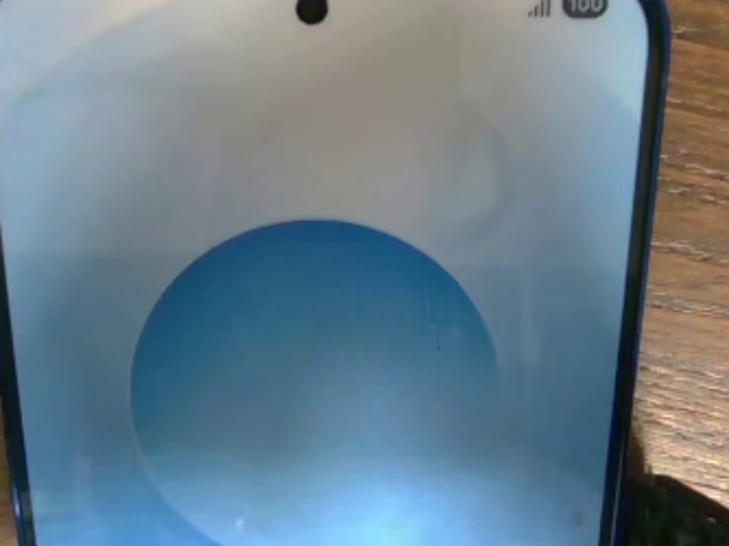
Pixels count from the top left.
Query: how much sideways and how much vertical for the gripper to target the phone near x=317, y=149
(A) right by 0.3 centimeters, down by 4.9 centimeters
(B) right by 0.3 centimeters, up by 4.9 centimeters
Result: B
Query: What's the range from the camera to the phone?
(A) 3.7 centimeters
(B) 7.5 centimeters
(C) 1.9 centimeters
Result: B
